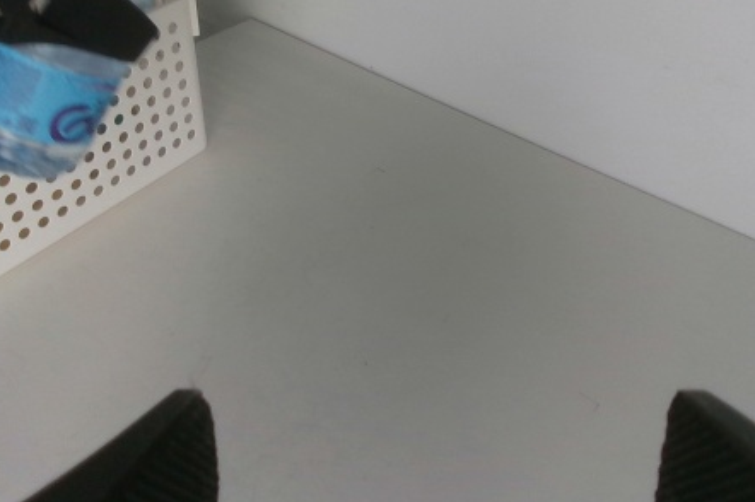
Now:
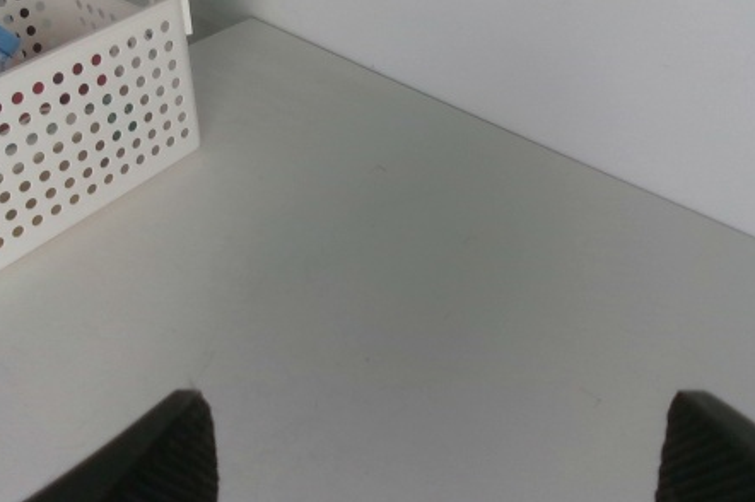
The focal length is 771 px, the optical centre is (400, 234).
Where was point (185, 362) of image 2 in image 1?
[183, 366]
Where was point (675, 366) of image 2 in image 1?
[675, 369]
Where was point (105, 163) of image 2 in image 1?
[111, 164]
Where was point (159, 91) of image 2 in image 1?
[166, 92]
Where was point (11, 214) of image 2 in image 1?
[17, 215]
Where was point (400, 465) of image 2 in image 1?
[404, 467]
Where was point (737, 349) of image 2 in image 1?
[739, 353]
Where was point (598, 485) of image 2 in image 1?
[601, 489]
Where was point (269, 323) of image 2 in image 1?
[273, 325]
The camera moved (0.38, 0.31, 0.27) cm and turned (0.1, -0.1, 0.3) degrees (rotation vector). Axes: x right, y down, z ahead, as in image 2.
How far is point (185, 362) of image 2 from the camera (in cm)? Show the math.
In image 1: (183, 366)
Lens distortion: small
Corrected for the turn = (183, 366) rotated by (-0.1, 0.1, -0.3) degrees = (185, 368)
Parallax in y = 368 − 362 = 6 px, too small to triangulate
Depth ≈ 51.4 cm
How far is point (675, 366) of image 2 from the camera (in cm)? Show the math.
In image 1: (675, 369)
Lens distortion: small
Corrected for the turn = (675, 369) rotated by (-0.1, 0.1, -0.3) degrees = (677, 369)
Parallax in y = 369 − 366 = 3 px, too small to triangulate
Depth ≈ 50.5 cm
